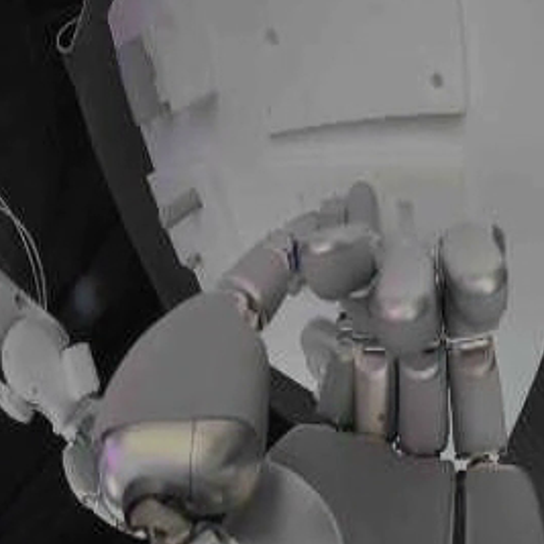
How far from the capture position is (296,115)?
0.13 m

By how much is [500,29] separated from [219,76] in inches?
6.36

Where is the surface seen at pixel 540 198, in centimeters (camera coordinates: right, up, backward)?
(10.4, 2.3, -7.2)

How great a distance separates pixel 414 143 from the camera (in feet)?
0.34

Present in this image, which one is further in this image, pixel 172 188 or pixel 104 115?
pixel 104 115

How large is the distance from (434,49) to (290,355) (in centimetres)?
26.3

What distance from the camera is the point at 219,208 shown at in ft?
0.74

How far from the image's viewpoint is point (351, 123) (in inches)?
4.79

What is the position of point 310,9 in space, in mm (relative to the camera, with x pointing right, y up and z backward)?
(14, 94, -100)

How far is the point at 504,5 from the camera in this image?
5.4 cm

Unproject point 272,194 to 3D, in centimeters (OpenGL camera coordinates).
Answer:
(0.0, 4.2, -18.3)

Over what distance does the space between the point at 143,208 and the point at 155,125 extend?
0.20m

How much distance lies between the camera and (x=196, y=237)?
282mm

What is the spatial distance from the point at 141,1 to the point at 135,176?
0.791 ft

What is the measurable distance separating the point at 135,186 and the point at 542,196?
48.6 cm

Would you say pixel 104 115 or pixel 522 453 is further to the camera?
pixel 104 115

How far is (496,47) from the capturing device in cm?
6.3

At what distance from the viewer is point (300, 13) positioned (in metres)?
0.10

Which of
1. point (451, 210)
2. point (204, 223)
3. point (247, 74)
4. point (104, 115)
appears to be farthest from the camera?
point (104, 115)

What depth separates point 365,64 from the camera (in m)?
0.10

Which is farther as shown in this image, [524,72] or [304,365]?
[304,365]

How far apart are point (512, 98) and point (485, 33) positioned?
0.070 ft

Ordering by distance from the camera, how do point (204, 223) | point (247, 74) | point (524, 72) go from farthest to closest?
point (204, 223) > point (247, 74) > point (524, 72)
